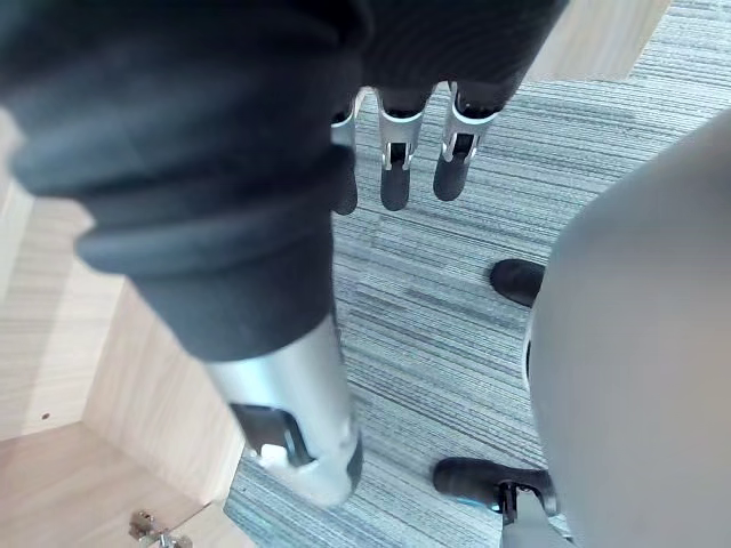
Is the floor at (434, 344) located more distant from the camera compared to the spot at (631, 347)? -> Yes
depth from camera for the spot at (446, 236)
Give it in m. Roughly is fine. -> 0.61 m
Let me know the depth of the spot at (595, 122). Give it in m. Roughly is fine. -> 0.55 m
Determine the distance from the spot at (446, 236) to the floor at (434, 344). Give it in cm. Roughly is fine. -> 19 cm
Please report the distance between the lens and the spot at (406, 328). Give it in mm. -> 612 mm
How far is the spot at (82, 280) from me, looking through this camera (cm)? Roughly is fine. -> 64 cm
